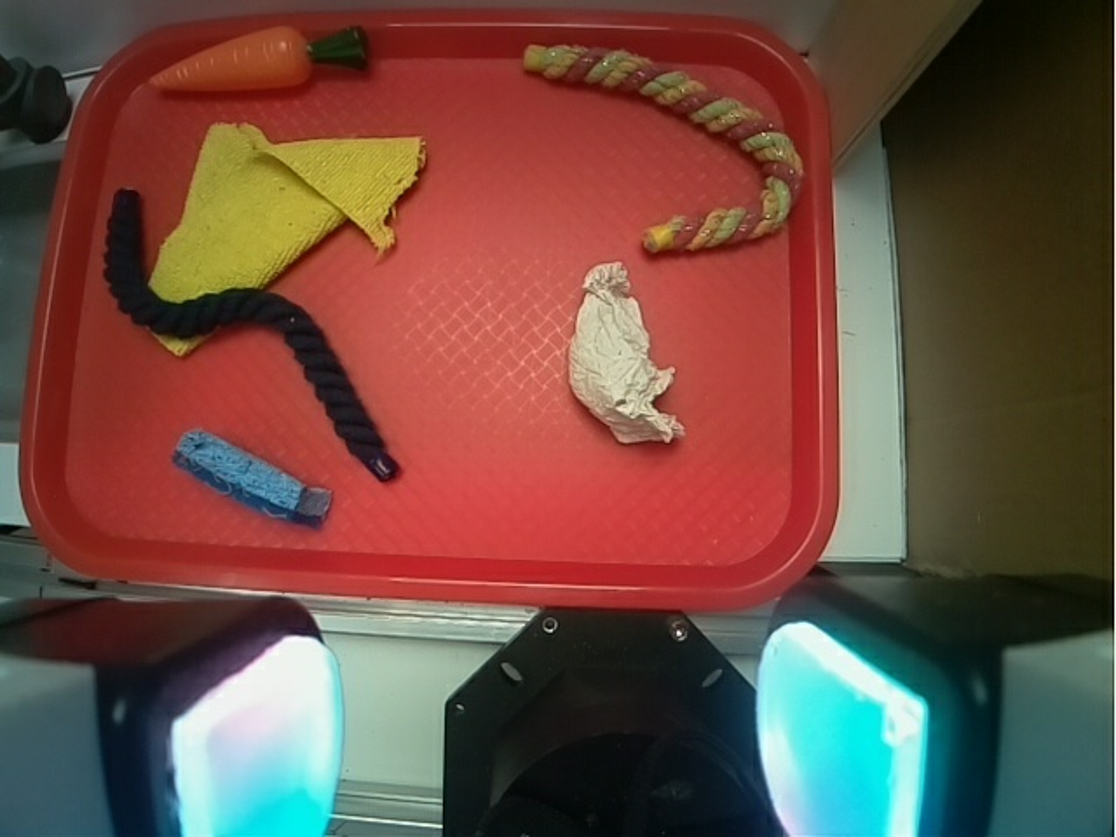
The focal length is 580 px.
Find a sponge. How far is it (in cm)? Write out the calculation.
Location: (250, 476)
Edge pixels: (178, 444), (324, 518)
Size in pixels = sqrt((324 - 178)**2 + (518 - 444)**2) = 164 px
Physical size ~ 7.5 cm
Depth = focal length * physical size / size in pixels = 580 * 7.5 / 164 = 26.5 cm
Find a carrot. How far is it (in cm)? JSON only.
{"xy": [246, 58], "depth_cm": 28.4}
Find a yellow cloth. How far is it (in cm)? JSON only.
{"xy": [264, 210], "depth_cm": 28.3}
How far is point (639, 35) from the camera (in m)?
0.287
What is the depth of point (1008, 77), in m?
0.195
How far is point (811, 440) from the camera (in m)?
0.265
